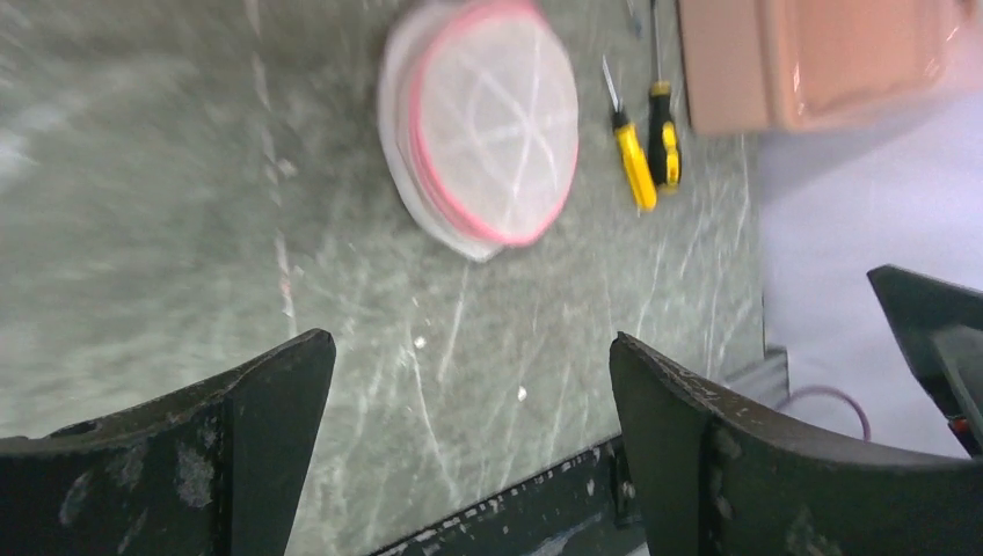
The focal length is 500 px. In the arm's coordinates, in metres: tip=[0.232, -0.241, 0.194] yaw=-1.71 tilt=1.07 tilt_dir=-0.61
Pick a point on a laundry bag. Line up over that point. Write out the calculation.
Laundry bag: pixel (493, 122)
Where the gripper would land: (279, 310)
Gap right in the picture ≈ 0.115 m
Gap up in the picture ≈ 0.122 m
Picture right, in the arm's axes = (cos(yaw), sin(yaw)) = (cos(-1.71), sin(-1.71)) = (-0.139, -0.990)
Picture up, in the arm's axes = (-sin(yaw), cos(yaw)) = (0.990, -0.139)
Move = gap right * picture right + gap up * picture up = 0.115 * (-0.139, -0.990) + 0.122 * (0.990, -0.139) = (0.105, -0.131) m
Goal = tip + move = (0.232, -0.241) + (0.105, -0.131) = (0.337, -0.372) m
Length of the move = sqrt(0.105^2 + (-0.131)^2) = 0.168 m
Lined up before the move (within 0.02 m)? 0.168 >= 0.02, so no
